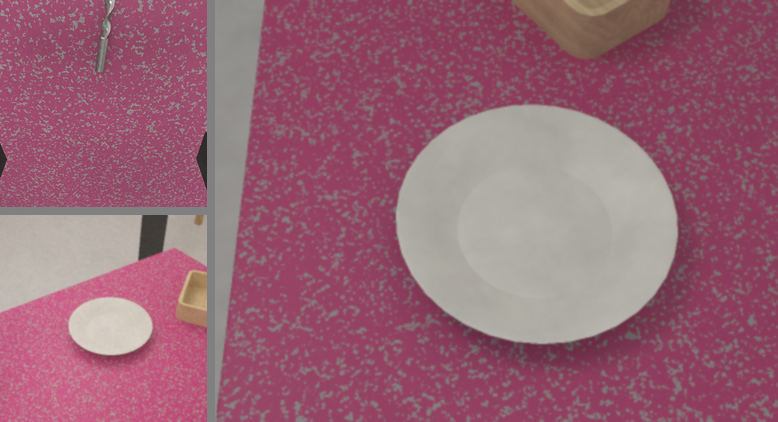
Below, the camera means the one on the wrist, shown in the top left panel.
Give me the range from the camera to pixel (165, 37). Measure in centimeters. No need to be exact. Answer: roughly 23 cm
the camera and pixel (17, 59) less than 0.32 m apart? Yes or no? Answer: yes
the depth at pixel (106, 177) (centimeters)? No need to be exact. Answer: roughly 36 cm
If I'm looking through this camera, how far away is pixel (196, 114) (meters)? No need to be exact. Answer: roughly 0.28 m
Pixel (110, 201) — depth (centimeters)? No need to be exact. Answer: roughly 40 cm
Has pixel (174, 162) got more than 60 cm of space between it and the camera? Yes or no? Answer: no
